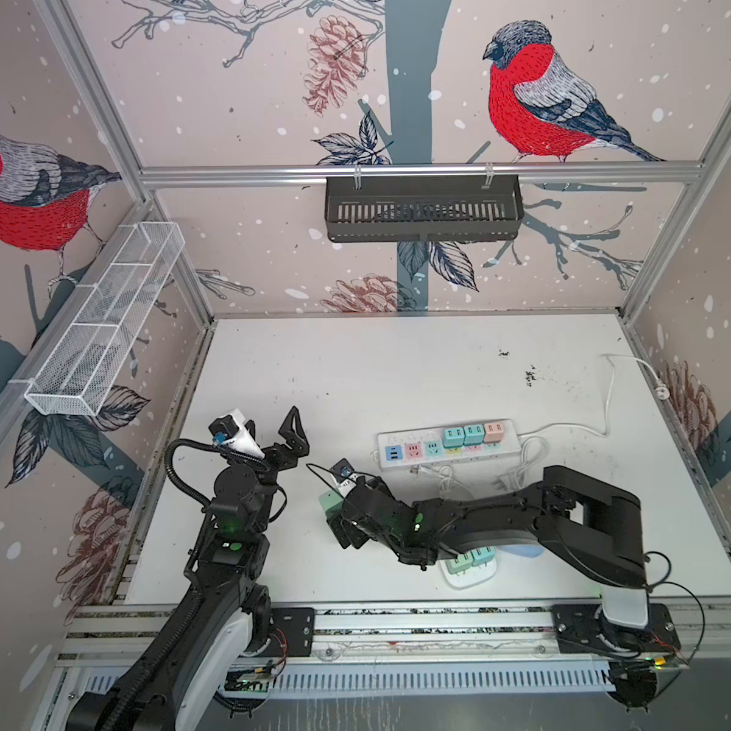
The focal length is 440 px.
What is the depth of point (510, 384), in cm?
108.8
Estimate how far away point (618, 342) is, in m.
1.173
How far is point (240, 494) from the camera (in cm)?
60.2
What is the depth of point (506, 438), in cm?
95.6
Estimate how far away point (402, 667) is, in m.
0.724
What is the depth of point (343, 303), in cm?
126.1
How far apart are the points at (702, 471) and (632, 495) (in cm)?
62.8
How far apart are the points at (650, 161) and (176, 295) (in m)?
1.170
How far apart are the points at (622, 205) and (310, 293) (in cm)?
81.2
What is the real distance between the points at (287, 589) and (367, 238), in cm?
69.3
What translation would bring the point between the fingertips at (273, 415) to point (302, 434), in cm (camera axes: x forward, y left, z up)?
-4.4, -6.3, -2.6
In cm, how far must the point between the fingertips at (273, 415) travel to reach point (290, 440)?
10.0
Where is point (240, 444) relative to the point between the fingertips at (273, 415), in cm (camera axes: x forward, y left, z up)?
-10.0, 2.5, -3.2
